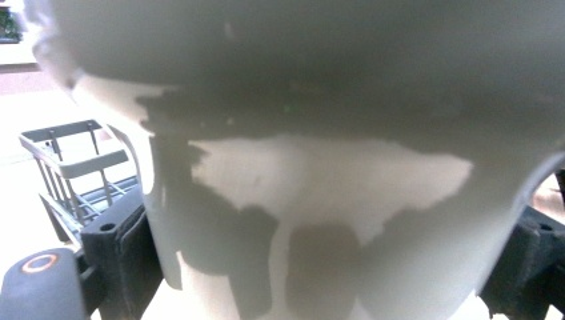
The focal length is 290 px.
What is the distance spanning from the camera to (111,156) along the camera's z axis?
0.18m

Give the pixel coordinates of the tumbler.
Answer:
[319,174]

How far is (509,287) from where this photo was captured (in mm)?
66

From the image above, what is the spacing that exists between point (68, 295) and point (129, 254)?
0.046 feet

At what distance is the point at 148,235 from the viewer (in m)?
0.07

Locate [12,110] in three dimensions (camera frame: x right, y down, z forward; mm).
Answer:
(-1186, -221, 1262)

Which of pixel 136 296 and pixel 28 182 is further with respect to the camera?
pixel 28 182

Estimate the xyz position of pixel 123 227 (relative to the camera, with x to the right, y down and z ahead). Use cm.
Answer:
(-3.6, 1.5, 6.5)

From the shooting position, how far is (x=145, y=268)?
7.1cm

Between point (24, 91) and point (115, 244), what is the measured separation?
1676 millimetres

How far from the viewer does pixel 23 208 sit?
0.991 feet

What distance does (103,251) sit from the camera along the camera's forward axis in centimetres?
6.2

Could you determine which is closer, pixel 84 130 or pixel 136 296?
pixel 136 296

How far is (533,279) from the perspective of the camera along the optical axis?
6.3 cm

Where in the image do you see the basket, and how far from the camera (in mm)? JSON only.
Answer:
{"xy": [73, 166], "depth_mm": 162}

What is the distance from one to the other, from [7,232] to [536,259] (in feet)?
1.23

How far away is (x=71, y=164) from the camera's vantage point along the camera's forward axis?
162 millimetres
